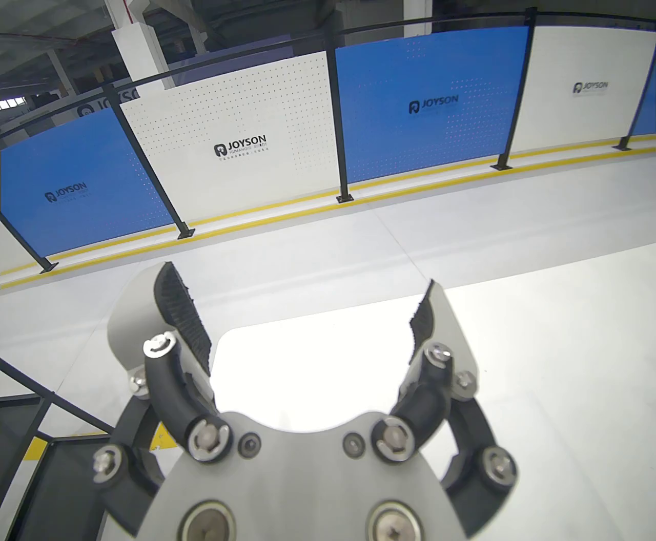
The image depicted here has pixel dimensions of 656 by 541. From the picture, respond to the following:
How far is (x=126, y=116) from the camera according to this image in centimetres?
155.6

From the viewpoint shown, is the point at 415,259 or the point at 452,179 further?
the point at 452,179

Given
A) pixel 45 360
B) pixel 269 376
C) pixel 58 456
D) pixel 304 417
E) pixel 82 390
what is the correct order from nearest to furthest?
pixel 304 417, pixel 269 376, pixel 58 456, pixel 82 390, pixel 45 360

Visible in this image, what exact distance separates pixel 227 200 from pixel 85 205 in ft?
3.714

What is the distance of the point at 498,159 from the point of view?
2082mm

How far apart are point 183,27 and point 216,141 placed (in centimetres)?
287.7

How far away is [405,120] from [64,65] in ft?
16.514

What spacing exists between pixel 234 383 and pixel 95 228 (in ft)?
8.010

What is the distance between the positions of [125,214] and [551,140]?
376.7 centimetres

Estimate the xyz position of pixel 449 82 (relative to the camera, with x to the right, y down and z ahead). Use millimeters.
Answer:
(1000, -1380, 1681)

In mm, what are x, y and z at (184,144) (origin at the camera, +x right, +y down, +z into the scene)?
(-916, -932, 1728)

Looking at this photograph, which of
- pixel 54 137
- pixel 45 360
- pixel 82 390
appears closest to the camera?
pixel 82 390

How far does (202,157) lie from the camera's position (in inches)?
70.87

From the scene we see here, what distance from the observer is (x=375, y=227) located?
1.729 meters

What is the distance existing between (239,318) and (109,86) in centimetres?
168.8

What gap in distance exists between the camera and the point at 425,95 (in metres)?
1.717

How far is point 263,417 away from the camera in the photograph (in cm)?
34.3

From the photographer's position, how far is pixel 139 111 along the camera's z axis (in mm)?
1552

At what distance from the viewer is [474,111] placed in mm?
1817

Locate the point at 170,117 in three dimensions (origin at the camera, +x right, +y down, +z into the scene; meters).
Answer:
(-0.957, -1.066, 1.607)

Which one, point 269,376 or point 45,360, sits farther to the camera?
point 45,360

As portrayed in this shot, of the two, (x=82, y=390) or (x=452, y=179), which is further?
(x=452, y=179)

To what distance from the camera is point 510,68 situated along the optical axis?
1.644m
